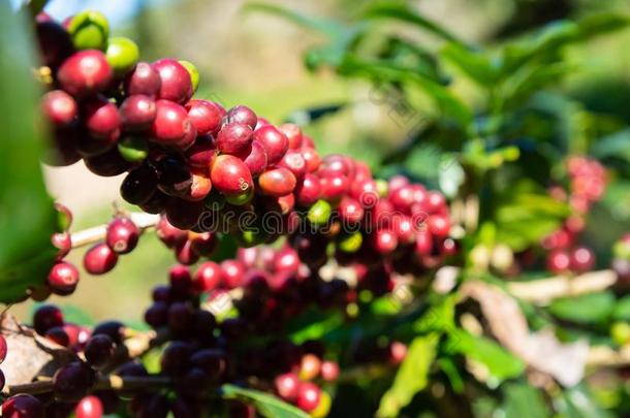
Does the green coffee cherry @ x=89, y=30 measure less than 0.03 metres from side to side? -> Yes.
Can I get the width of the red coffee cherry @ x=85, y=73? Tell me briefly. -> The span of the red coffee cherry @ x=85, y=73 from edge to edge is 0.015 metres.
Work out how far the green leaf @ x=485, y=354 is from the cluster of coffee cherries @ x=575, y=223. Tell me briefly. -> distance from the green leaf @ x=485, y=354 to the cluster of coffee cherries @ x=575, y=223 is roughly 0.203 metres
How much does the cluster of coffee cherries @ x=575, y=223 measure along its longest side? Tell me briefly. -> The object referred to as the cluster of coffee cherries @ x=575, y=223 is roughly 0.070 metres long.
